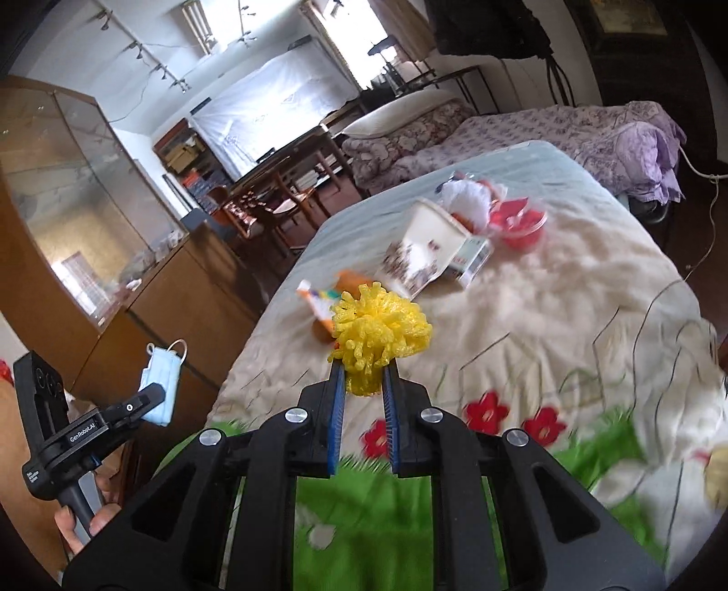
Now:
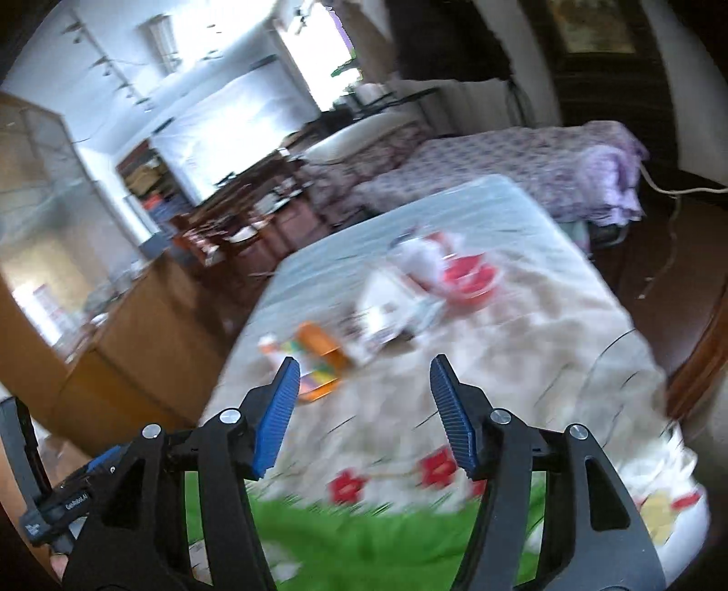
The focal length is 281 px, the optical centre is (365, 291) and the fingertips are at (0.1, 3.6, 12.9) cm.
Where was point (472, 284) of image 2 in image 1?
[520, 225]
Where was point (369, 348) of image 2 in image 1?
[413, 285]
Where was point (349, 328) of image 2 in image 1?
[392, 264]
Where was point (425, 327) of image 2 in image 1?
[473, 267]
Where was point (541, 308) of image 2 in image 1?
[590, 253]
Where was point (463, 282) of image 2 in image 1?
[511, 223]
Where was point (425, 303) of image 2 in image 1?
[472, 241]
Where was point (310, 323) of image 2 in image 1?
[350, 270]
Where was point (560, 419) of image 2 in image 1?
[617, 361]
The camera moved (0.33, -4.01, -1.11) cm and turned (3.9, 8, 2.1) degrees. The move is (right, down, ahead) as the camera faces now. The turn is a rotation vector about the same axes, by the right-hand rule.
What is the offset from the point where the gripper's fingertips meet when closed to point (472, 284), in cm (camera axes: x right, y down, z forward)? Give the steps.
Match in image 1: (520, 225)
Lens distortion: too large to triangulate
Depth ~ 24.0 cm
Right of the camera ~ 9.7 cm
Down from the camera ~ -0.6 cm
From the fingertips = (right, down, depth) - fingertips = (9.7, -0.6, 24.0) - (0.1, 3.6, 12.9) = (9.6, -4.2, 11.1) cm
Would closing now pinch that exact spot? no
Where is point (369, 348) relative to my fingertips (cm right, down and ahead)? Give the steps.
Match in image 1: (413, 285)
Lens distortion: small
With the camera's turn undone = (413, 285) rotated by (-3.9, -8, -2.1) degrees = (373, 303)
Parallax in y = 303 - 348 = -45 px
Pixels from centre = 303 - 291 = 12 px
Depth = (focal length * move down - pixels from centre * move ahead) / parallax = (281 * (-4.01) - 12 * (-1.11)) / (-45) = (-1126.81 - (-13.32)) / (-45) = -1113.49 / (-45) = 24.7 cm
Right of the camera = (x - centre x) * depth / focal length = (369 - 365) * 24.7 / 281 = 0.4 cm
Down from the camera = (y - centre y) * depth / focal length = (348 - 291) * 24.7 / 281 = 5.0 cm
From the fingertips = (right, down, depth) - fingertips = (0.4, 5.0, 24.7) - (0.1, 3.6, 12.9) = (0.3, 1.4, 11.8) cm
Would closing now pinch that exact spot? no
